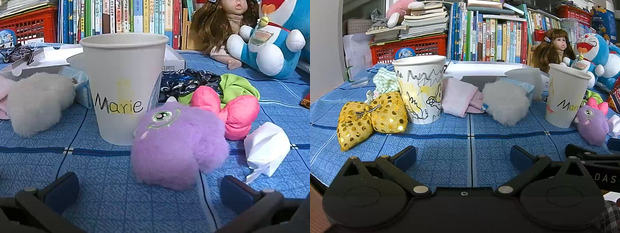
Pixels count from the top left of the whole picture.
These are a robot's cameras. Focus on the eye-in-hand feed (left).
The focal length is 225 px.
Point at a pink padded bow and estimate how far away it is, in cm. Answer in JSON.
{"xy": [232, 112], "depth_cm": 18.6}
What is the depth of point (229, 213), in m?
0.13
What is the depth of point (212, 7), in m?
0.49
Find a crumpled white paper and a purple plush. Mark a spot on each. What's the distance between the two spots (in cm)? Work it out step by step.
Crumpled white paper: at (267, 146), depth ≈ 14.8 cm
Purple plush: at (178, 148), depth ≈ 14.6 cm
Gap in the image plane ≈ 6.7 cm
Depth gap = 14.8 - 14.6 = 0.2 cm
Total distance = √(gap in the image plane² + depth gap²) = √(6.7² + 0.2²) = 6.7 cm
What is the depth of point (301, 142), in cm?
20.2
